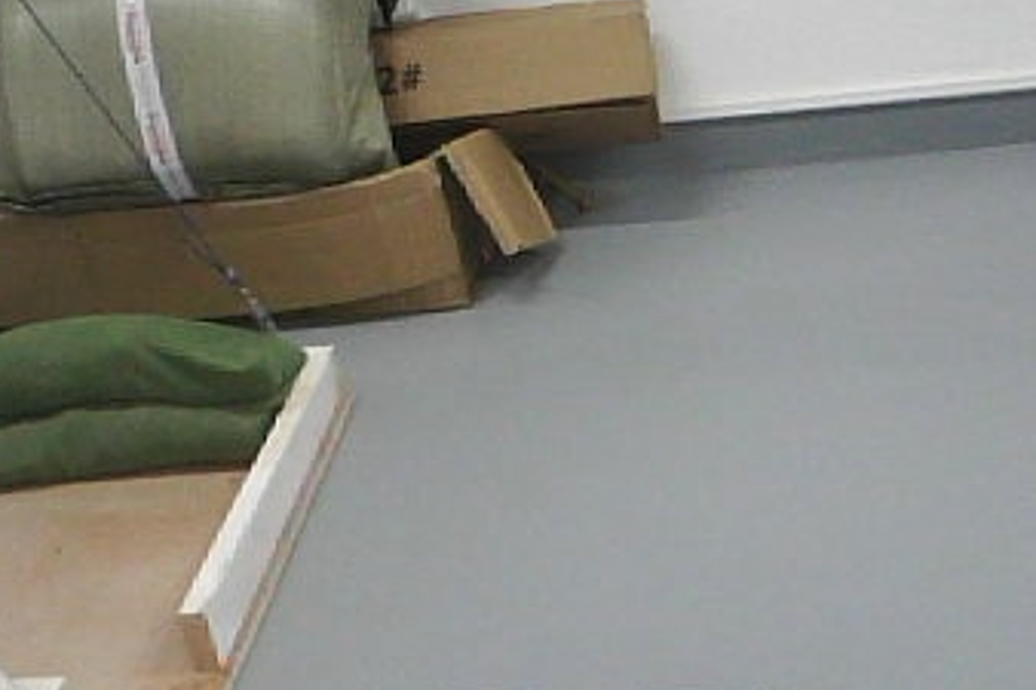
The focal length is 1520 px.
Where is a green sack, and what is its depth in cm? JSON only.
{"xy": [72, 360], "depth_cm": 201.7}
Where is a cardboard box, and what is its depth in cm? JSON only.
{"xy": [556, 75], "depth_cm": 255.3}
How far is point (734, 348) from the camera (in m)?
2.237
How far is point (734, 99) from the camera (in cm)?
285.6
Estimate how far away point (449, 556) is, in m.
1.826
